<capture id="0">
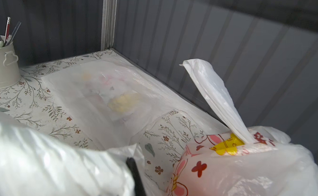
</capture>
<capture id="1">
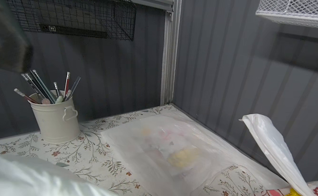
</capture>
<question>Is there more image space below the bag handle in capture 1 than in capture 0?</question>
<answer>no</answer>
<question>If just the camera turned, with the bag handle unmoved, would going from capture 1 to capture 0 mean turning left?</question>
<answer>no</answer>
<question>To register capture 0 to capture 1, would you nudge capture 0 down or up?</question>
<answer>down</answer>
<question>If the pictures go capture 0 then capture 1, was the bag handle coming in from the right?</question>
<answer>no</answer>
